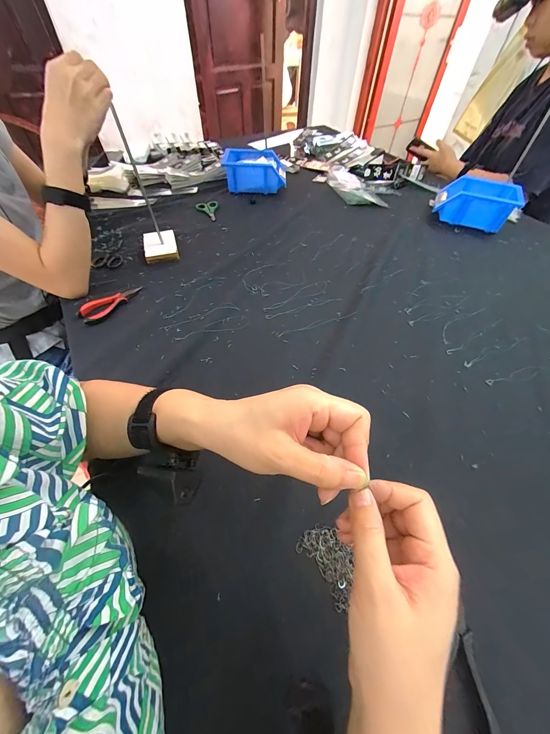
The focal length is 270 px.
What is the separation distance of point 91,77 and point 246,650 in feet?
2.52

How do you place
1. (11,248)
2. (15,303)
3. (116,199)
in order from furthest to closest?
1. (116,199)
2. (15,303)
3. (11,248)

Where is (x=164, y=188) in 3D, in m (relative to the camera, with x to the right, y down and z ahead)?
(-0.333, -0.535, 0.804)

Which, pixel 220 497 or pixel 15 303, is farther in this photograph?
pixel 15 303

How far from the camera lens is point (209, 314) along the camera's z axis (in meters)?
0.50

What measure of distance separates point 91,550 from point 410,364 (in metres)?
0.46

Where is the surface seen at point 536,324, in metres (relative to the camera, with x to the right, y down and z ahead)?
(0.500, -0.080, 0.512)

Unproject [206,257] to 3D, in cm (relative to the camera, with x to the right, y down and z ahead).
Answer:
(-15.6, -25.0, 60.9)

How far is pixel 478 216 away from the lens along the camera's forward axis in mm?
694

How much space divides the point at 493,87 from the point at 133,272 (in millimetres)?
1844

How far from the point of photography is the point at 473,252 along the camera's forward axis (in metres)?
0.66

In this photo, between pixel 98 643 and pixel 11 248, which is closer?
pixel 98 643

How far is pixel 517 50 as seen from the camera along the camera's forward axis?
1121mm

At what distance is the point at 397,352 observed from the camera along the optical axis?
0.47m

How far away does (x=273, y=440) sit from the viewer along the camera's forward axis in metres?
0.18

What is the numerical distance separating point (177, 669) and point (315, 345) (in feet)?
1.39

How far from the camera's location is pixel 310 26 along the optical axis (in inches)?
66.39

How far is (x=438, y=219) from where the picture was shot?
73.8cm

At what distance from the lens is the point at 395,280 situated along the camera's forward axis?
0.58 metres

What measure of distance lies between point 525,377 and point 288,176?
33.86 inches

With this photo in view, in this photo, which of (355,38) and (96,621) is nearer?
(96,621)

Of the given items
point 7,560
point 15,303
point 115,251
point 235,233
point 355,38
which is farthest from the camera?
point 355,38

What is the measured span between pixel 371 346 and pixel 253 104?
102.97 inches
